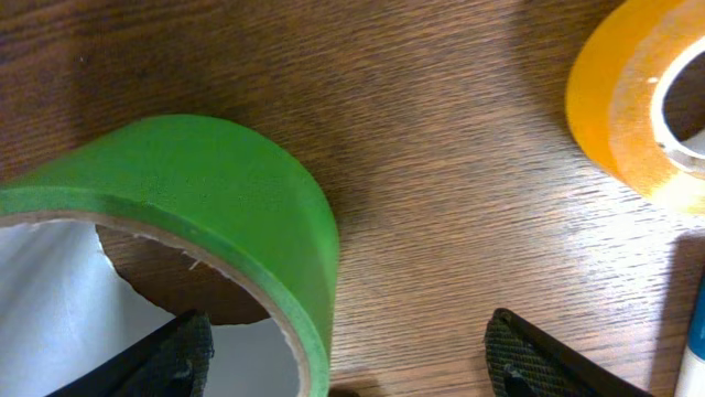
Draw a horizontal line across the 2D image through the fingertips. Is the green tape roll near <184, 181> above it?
yes
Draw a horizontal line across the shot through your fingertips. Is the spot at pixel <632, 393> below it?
yes
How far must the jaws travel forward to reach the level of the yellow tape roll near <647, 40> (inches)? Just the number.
0.5
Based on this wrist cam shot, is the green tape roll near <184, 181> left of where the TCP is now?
yes
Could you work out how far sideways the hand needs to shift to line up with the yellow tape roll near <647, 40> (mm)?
right by 63
